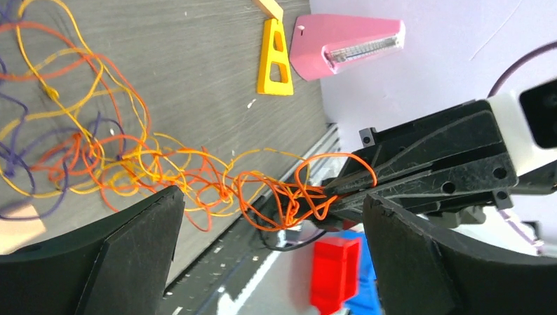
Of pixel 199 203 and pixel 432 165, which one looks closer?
pixel 432 165

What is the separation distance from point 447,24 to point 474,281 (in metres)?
0.67

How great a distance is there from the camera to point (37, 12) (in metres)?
0.24

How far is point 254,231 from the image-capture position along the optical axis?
0.51 meters

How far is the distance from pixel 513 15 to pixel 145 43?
0.63 meters

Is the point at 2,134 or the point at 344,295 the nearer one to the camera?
the point at 2,134

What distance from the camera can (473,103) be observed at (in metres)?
0.21

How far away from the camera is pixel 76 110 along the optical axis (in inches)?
10.47

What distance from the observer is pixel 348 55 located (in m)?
0.57

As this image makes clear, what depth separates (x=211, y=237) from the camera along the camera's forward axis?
1.385 ft

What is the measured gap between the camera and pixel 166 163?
35.1 cm

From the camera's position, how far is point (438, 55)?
2.056ft

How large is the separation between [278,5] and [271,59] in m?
0.10

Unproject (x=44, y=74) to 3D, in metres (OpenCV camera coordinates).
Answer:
(-0.191, -0.068, 0.244)

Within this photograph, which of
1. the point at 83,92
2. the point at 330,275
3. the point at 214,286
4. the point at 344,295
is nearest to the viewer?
the point at 83,92

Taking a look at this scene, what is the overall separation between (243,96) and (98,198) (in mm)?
257

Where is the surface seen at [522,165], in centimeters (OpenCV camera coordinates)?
(16.8, 0.6, 20.6)

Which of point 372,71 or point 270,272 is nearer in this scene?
point 270,272

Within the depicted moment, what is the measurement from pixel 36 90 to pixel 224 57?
0.779ft

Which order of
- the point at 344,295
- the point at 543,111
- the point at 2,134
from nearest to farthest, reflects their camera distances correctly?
the point at 543,111 → the point at 2,134 → the point at 344,295

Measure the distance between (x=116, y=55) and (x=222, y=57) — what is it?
0.523 ft

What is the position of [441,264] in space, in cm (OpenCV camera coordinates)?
(4.1, 2.7, 7.6)

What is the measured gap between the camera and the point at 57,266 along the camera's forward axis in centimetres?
6.2
